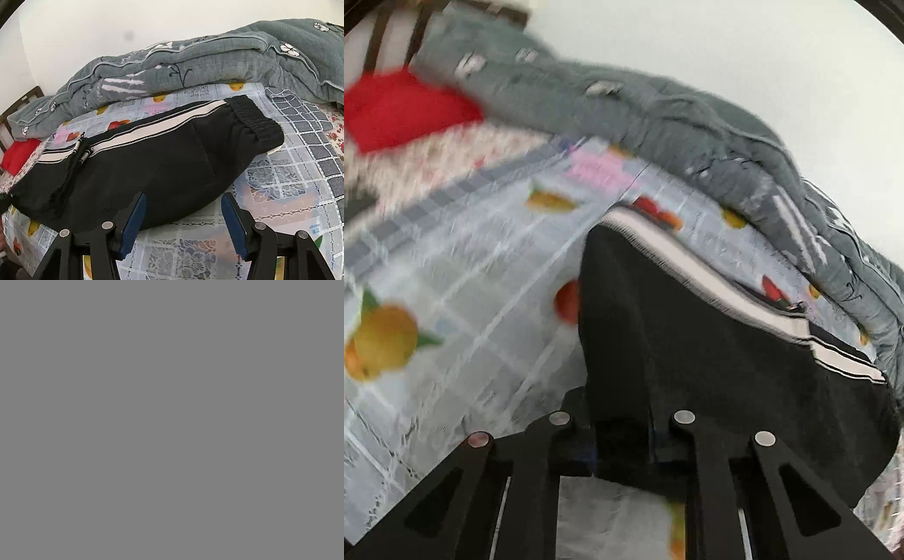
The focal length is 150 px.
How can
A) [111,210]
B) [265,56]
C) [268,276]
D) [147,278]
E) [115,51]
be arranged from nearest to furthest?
[268,276] < [147,278] < [111,210] < [265,56] < [115,51]

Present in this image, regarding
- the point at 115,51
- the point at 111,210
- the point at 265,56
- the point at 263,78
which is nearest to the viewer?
the point at 111,210

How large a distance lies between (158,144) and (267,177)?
200mm

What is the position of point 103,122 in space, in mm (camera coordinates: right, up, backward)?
(-243, 64, -508)

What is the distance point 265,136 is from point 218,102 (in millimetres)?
134

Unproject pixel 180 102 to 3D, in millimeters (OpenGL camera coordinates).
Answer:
(23, 114, -459)

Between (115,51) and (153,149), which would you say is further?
(115,51)

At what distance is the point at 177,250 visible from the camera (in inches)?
5.57

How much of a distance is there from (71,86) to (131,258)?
29.16 inches

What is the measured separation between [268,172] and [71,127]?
27.88 inches

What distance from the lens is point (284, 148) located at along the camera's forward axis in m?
0.21

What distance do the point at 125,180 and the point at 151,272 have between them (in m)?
0.15

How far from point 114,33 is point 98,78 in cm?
33.5

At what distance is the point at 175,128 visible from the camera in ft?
1.02

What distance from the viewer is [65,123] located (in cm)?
62.7

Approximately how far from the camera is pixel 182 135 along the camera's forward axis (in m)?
0.29

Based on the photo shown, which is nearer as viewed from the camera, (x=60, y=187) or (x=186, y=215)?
(x=186, y=215)

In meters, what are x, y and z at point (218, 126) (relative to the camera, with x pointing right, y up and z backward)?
(0.077, 0.023, -0.250)

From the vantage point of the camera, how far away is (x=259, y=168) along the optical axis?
0.652 feet

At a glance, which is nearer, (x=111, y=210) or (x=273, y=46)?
(x=111, y=210)

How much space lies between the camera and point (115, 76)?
0.51 meters

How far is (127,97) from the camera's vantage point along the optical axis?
0.51m

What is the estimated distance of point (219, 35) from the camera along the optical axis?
0.39m
